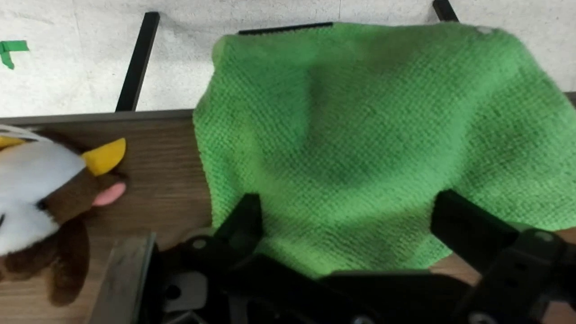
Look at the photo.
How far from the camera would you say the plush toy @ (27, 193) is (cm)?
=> ~12.1 centimeters.
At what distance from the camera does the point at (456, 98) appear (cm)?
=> ~12.3 centimeters.
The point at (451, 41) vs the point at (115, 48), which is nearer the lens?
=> The point at (451, 41).
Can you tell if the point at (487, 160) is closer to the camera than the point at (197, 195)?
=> Yes.
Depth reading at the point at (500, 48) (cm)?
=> ~12.3 centimeters.
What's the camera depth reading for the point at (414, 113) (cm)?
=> ~12.3 centimeters.
